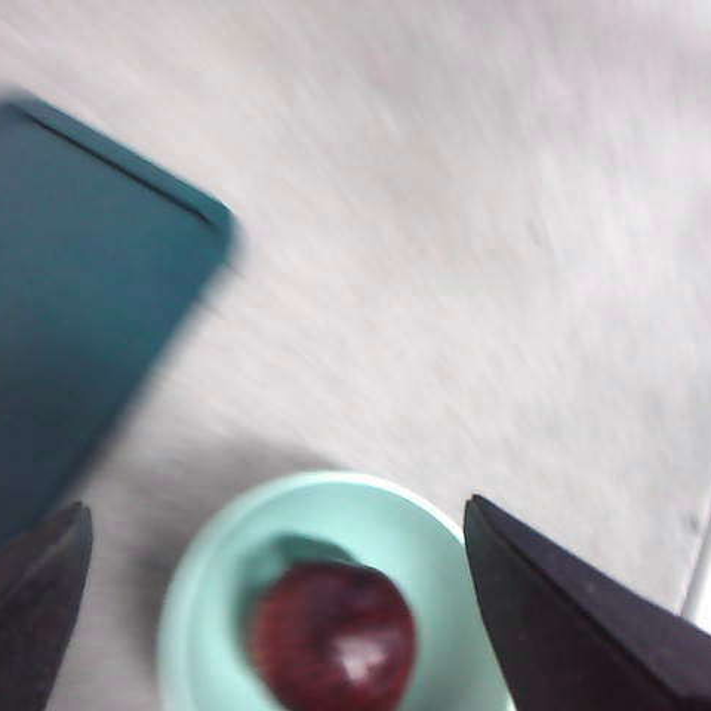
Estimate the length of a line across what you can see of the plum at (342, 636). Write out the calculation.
Physical size ≈ 6.1 cm
Endpoints: (249, 636), (415, 636)
Size in pixels = 415 - 249 = 166 px
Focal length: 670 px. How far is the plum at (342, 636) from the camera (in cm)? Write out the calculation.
Depth = focal length × physical size / size in pixels = 670 × 6.1 / 166 = 24.6 cm
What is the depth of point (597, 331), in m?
0.355
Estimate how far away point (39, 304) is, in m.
0.334
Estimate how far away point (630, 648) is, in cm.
7.5
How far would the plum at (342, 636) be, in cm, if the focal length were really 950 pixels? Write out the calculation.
Depth = focal length × physical size / size in pixels = 950 × 6.1 / 166 = 34.9 cm
